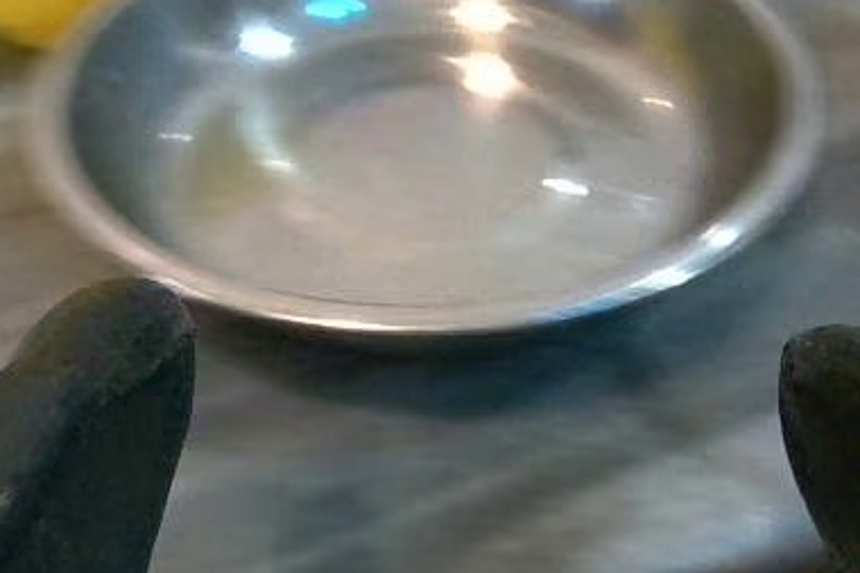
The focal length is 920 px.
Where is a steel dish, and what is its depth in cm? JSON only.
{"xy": [424, 118], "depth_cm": 22.2}
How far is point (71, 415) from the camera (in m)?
0.070
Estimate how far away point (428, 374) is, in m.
0.170
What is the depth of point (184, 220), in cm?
19.3
